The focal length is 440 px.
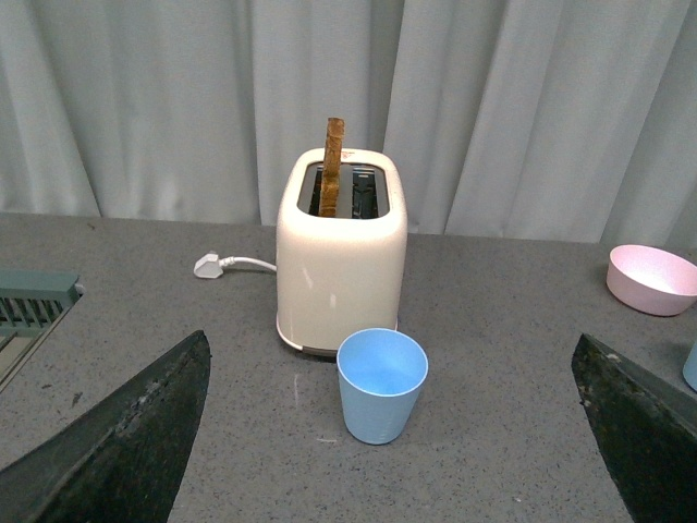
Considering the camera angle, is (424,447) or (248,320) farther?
(248,320)

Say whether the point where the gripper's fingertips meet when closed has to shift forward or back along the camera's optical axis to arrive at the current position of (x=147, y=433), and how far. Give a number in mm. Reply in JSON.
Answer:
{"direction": "back", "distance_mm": 28}

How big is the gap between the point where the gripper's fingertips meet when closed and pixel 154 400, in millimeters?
50

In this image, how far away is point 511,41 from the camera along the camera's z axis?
55.0 centimetres

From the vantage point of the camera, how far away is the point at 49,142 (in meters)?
0.642

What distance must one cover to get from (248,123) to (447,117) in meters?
0.291

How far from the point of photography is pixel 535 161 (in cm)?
65.6

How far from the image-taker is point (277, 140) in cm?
64.4

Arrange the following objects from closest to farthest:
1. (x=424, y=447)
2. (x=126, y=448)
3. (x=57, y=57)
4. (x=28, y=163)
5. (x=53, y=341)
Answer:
(x=126, y=448) → (x=424, y=447) → (x=53, y=341) → (x=57, y=57) → (x=28, y=163)

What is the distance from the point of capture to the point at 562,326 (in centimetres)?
54.6

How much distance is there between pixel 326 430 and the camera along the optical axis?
15.89 inches

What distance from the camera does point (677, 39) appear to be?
22.54 inches

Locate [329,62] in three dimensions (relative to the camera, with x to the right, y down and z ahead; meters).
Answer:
(-0.025, -0.275, 0.580)

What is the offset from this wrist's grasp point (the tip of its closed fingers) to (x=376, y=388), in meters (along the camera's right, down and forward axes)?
(0.019, 0.096, 0.321)

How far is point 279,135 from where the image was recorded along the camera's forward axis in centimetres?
64.0

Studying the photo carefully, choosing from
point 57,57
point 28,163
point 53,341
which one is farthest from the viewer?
point 28,163

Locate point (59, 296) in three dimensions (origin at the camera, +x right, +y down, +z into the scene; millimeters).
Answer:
(-369, 37, 551)

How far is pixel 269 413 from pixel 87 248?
0.421m

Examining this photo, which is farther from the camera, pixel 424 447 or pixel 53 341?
pixel 53 341

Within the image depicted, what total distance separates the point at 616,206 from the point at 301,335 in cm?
58.3

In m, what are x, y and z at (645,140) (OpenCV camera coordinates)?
(0.449, -0.193, 0.649)

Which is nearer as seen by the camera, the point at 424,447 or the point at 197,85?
the point at 424,447

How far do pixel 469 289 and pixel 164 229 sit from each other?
481mm

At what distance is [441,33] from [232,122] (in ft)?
1.028

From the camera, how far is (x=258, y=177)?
68.6 centimetres

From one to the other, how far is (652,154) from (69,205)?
0.924 meters

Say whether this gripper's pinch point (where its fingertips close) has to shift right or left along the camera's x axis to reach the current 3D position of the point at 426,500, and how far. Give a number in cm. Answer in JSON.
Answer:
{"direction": "right", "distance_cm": 5.5}
